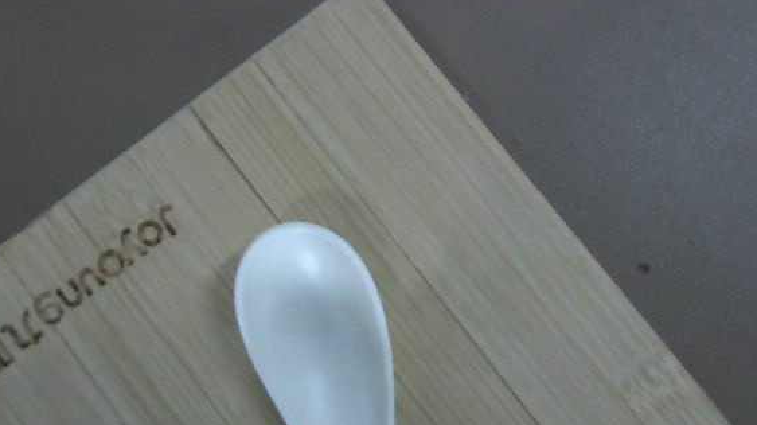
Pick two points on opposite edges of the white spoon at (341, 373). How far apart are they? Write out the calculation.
Real size ≈ 3.3 cm
Edges: (268, 391), (391, 362)
Size in pixels = √((391 - 268)² + (391 - 362)²) = 126 px
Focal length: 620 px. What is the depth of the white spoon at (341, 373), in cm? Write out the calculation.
Distance = focal length · real size / size in pixels = 620 · 3.3 / 126 = 16.2 cm
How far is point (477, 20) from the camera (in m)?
0.196
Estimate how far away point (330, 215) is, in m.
0.177
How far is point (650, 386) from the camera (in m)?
0.172
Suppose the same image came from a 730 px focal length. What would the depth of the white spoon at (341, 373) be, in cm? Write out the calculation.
Distance = focal length · real size / size in pixels = 730 · 3.3 / 126 = 19.1 cm
